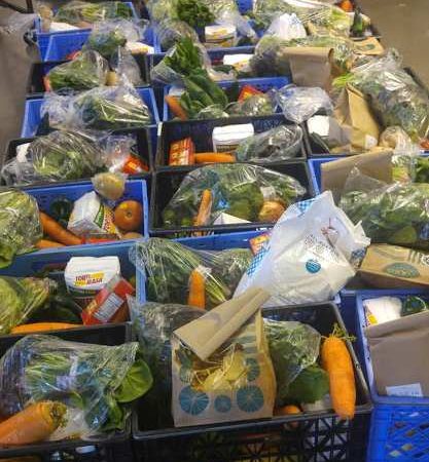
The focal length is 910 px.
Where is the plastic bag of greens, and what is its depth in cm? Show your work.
Location: (230, 195)
Edge pixels: (168, 203), (305, 188)
Apparent span = √((305 - 168)² + (203 - 188)²) = 138 px
Physical span ≈ 37.0 cm
Depth = focal length · physical span / apparent span = 910 · 37.0 / 138 = 244.0 cm
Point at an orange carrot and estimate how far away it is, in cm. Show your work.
Location: (340, 375)
Edge pixels: (335, 326), (348, 418)
Apparent span = √((348 - 335)² + (418 - 326)²) = 93 px
Physical span ≈ 18.9 cm
Depth = focal length · physical span / apparent span = 910 · 18.9 / 93 = 184.9 cm
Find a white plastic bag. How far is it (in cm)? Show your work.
Location: (307, 254)
Edge pixels: (235, 296), (348, 219)
Apparent span = √((348 - 235)² + (296 - 219)²) = 137 px
Physical span ≈ 31.3 cm
Depth = focal length · physical span / apparent span = 910 · 31.3 / 137 = 207.9 cm
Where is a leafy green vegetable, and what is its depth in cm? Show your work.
Location: (290, 351)
Edge pixels: (280, 405), (294, 321)
Apparent span = √((294 - 280)² + (405 - 321)²) = 85 px
Physical span ≈ 17.5 cm
Depth = focal length · physical span / apparent span = 910 · 17.5 / 85 = 187.4 cm
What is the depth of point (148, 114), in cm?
289.3
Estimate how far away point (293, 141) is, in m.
2.62
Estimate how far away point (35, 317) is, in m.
2.19
